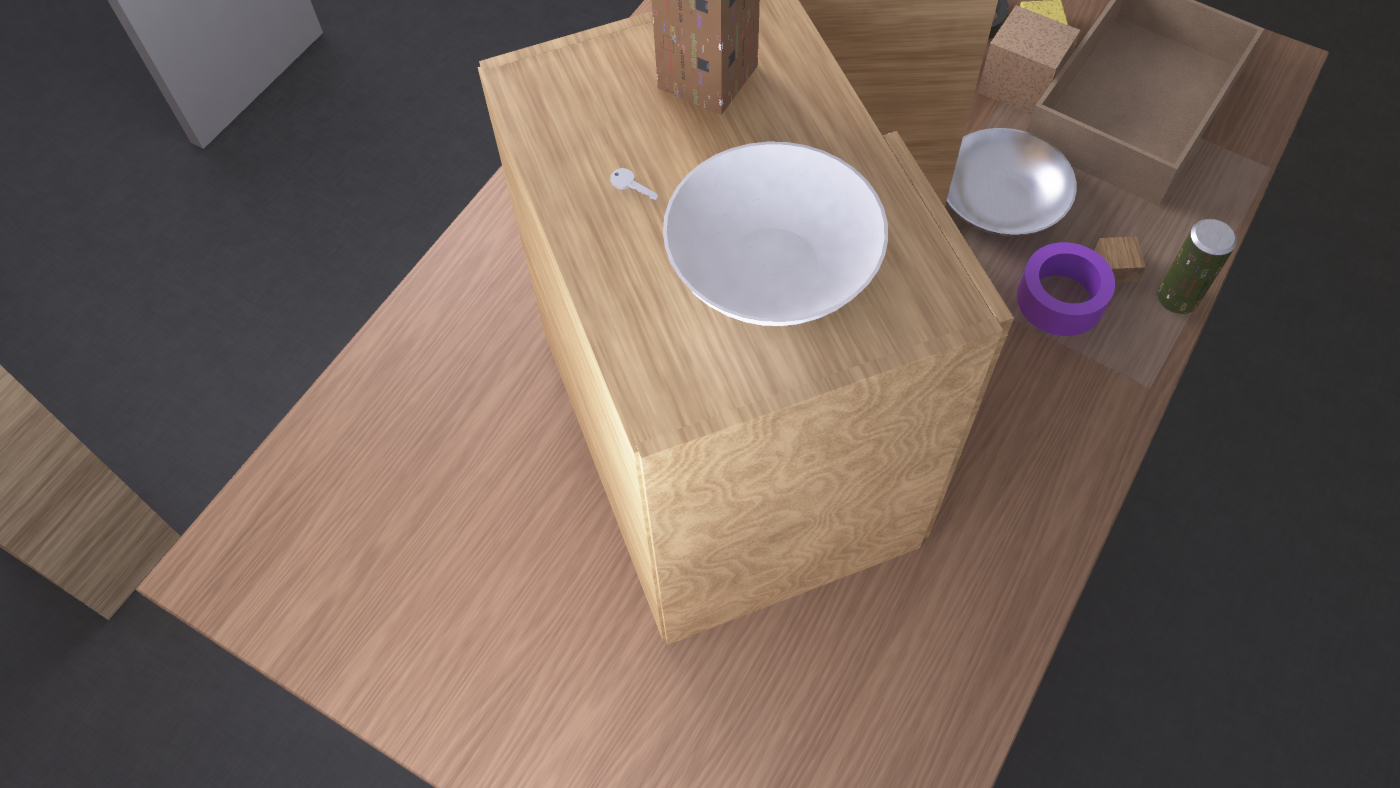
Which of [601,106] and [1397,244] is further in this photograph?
[1397,244]

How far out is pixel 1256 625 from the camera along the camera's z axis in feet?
6.95

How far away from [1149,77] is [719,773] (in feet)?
3.77

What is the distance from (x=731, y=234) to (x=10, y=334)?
2.11 m

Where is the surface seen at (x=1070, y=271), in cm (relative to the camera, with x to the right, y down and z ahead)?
(47.5, -15.7, 150.6)

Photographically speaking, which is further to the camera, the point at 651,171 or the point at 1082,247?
the point at 1082,247

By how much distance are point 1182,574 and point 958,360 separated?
144.0 cm

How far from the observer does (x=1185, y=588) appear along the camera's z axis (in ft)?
7.08

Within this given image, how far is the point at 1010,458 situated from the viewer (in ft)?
4.57

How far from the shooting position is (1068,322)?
4.745 ft

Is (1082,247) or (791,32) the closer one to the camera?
(791,32)

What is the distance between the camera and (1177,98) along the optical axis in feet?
5.45

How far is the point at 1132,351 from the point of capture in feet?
4.79

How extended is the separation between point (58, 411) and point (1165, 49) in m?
2.16

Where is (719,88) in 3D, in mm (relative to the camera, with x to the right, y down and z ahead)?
(17, -267, 1026)

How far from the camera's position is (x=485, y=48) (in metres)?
2.87

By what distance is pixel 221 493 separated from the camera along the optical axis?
1.39 metres

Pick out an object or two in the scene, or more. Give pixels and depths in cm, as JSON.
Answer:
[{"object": "box", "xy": [1026, 58], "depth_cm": 158.1}, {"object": "block", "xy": [1122, 257], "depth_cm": 149.2}]
